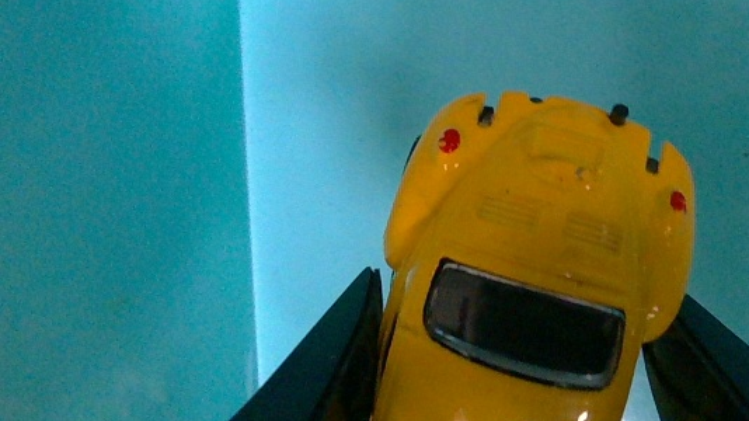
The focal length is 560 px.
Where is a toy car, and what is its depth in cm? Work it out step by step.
Pixel: (540, 236)
Edge pixels: (393, 282), (677, 308)
Apparent size = √((677 - 393)² + (308 - 282)²) = 285 px
Actual size ≈ 3.9 cm
Distance from the camera = focal length · actual size / apparent size = 560 · 3.9 / 285 = 7.7 cm
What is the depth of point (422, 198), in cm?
7.9
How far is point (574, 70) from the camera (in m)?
0.161
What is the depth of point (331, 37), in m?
0.179
